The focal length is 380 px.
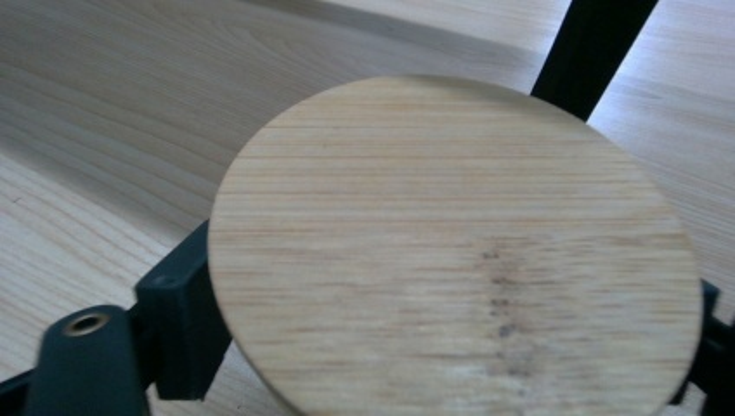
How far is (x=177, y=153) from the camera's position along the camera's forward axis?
0.594 feet

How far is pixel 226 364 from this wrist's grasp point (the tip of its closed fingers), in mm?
69

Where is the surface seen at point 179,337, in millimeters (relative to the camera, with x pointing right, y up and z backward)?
(-34, -24, -69)

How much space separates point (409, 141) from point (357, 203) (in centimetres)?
1.6

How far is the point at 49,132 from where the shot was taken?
0.623ft

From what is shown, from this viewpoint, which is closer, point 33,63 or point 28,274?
point 28,274

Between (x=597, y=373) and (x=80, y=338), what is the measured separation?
75 millimetres

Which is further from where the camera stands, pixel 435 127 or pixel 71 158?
pixel 71 158

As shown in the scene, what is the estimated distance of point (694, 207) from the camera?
16.7 centimetres

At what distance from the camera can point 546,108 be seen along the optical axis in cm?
6.7

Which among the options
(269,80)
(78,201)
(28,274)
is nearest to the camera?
(28,274)

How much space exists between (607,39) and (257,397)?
5.26 inches

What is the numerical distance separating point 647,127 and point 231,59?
0.803 ft

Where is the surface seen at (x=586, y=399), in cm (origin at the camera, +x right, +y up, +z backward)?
(2.2, -1.9, -3.7)

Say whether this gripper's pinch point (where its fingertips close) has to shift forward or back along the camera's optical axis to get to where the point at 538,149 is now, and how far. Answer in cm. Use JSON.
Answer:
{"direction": "back", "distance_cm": 5.2}

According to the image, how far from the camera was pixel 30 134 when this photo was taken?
188mm

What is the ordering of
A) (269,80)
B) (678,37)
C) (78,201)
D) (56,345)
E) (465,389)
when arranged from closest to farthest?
(465,389), (56,345), (78,201), (269,80), (678,37)

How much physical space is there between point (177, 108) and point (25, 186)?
76 millimetres

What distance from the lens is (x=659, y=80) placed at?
232 mm

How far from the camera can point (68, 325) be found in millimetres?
65

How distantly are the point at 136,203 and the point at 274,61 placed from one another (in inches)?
4.91

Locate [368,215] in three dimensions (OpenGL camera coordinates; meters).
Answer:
(0.000, -0.001, -0.051)

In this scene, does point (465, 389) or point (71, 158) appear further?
point (71, 158)

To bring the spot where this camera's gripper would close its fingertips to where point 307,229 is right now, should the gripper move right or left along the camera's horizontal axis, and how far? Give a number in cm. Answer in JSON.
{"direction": "left", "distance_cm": 1.6}

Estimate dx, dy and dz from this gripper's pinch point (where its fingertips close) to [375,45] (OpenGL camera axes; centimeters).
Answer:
(-0.3, 11.4, -13.7)

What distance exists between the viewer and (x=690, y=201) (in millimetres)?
168

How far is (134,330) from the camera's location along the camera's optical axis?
0.068m
